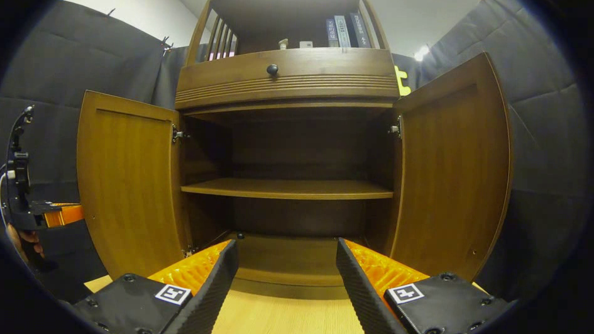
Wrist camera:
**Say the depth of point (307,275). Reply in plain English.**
The camera's distance to point (307,275) comes out to 51.3 cm.

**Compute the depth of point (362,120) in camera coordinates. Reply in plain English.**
By my estimate, point (362,120) is 63.5 cm from the camera.

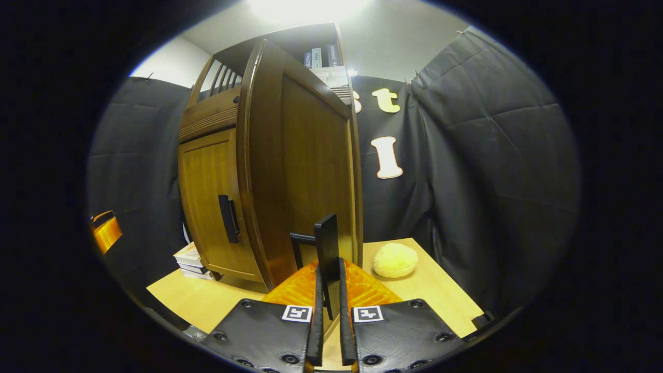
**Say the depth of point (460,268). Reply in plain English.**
The camera's distance to point (460,268) comes out to 65.0 cm.

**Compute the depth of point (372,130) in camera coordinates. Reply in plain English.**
By my estimate, point (372,130) is 113.4 cm from the camera.

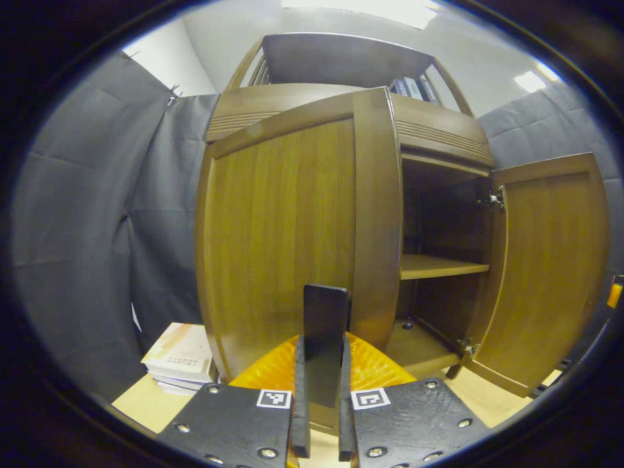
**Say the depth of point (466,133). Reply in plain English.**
The camera's distance to point (466,133) comes out to 32.4 cm.

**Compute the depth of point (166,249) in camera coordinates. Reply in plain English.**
By my estimate, point (166,249) is 78.0 cm from the camera.

